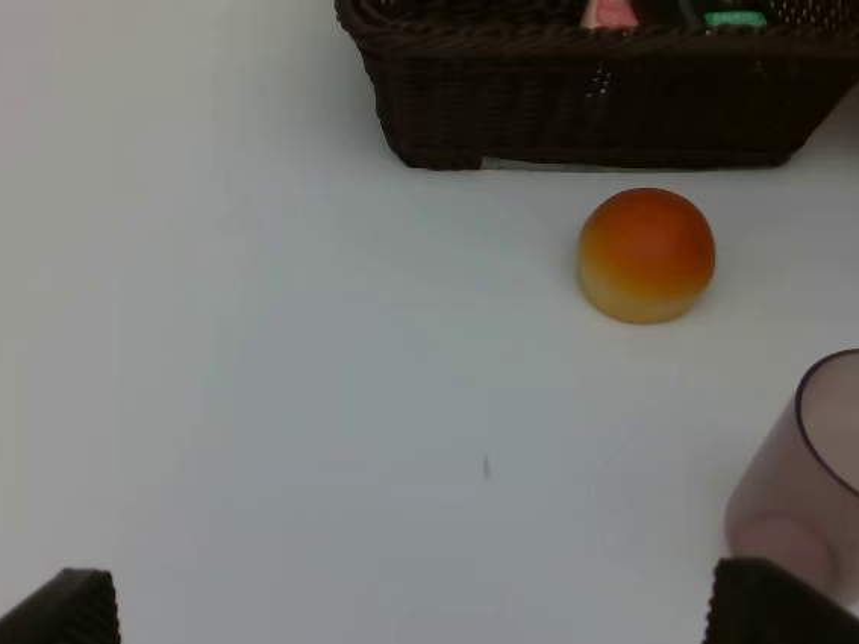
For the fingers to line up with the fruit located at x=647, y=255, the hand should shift 5 in to the right.
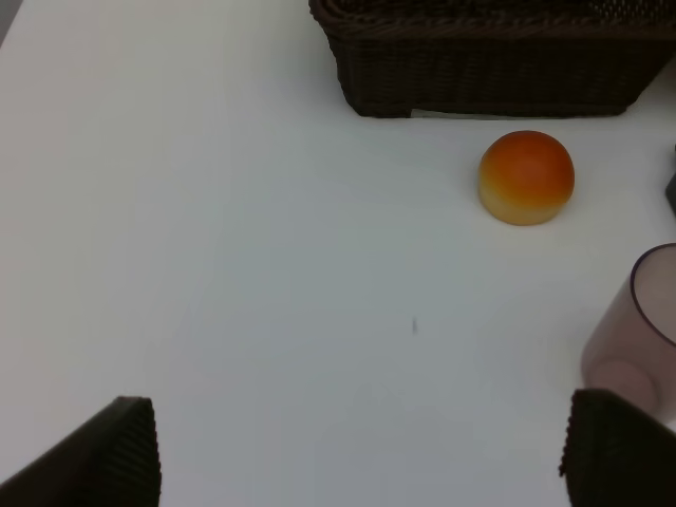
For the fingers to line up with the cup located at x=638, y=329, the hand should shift 5 in to the right.
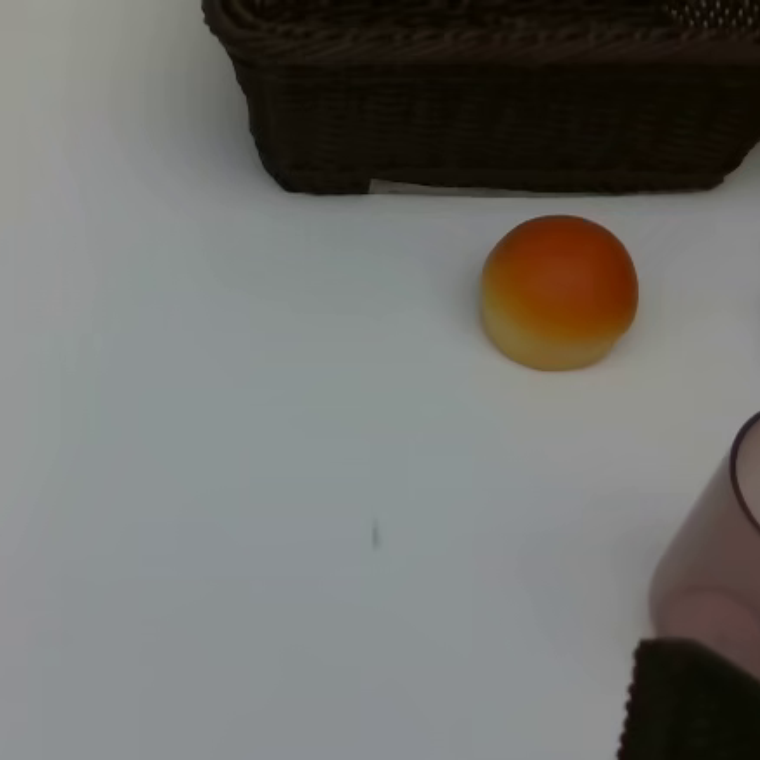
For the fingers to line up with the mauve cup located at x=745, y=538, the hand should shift 5 in to the right.
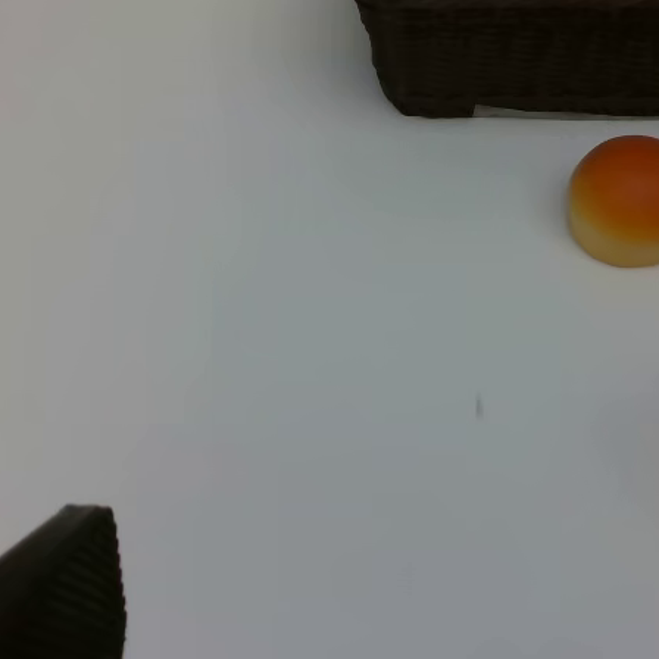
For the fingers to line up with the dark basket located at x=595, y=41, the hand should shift 4 in to the right.
